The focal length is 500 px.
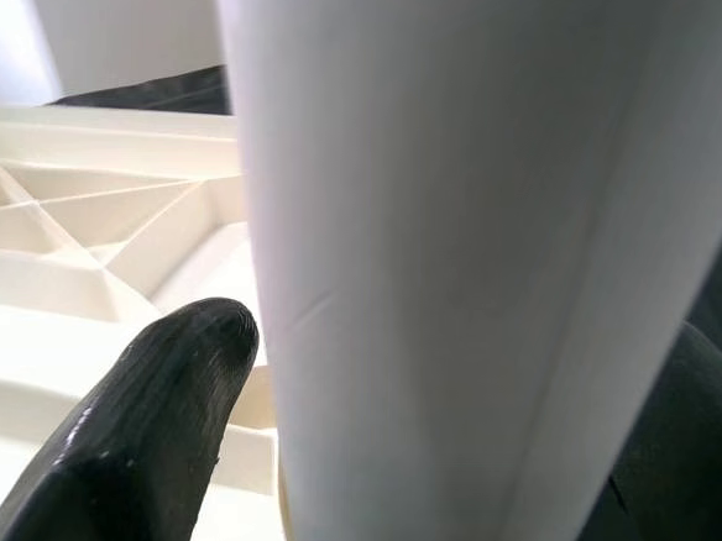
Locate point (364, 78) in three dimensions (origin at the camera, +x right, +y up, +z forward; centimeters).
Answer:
(0.0, 1.4, 3.6)

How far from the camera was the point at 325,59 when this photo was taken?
0.037 m

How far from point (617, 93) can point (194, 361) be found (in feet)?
0.204

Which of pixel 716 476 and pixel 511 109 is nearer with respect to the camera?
pixel 511 109

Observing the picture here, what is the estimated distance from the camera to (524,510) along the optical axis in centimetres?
6.5

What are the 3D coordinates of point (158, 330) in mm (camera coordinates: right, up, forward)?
(-29, -9, 71)

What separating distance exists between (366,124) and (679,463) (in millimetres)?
64

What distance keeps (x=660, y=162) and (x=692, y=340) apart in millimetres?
40

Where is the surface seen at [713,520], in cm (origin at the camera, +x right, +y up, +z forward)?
(4.6, -3.2, 6.5)

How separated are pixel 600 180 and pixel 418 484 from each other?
1.57 inches

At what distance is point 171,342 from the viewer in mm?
70

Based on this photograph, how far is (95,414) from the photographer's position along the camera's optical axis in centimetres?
5.5

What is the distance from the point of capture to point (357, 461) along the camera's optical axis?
0.202 ft

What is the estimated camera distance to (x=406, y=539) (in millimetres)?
68

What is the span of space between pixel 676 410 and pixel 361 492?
0.045 meters

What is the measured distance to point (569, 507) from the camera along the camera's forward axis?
69 mm

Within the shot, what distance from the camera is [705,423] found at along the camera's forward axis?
6.4 cm

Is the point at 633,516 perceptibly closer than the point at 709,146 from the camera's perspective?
No

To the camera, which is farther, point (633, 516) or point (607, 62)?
point (633, 516)

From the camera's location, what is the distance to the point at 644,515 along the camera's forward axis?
66 millimetres
